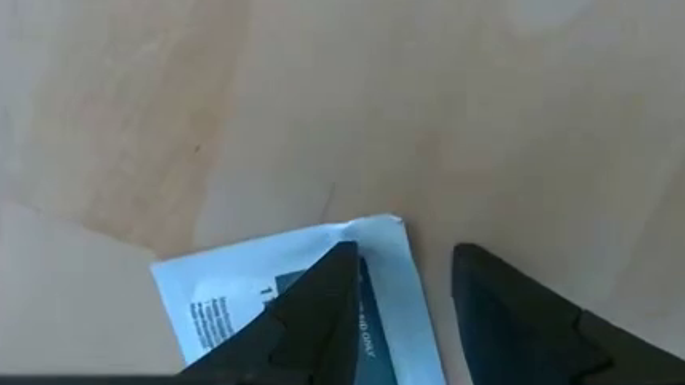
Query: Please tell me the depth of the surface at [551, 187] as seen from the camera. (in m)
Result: 0.089 meters
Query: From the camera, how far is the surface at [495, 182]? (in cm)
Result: 9.0 centimeters
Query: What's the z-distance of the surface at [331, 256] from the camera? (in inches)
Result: 3.7 inches
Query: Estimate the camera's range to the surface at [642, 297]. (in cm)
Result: 8.8 centimeters
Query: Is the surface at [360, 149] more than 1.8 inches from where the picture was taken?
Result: yes
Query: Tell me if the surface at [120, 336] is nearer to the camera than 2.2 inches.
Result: no
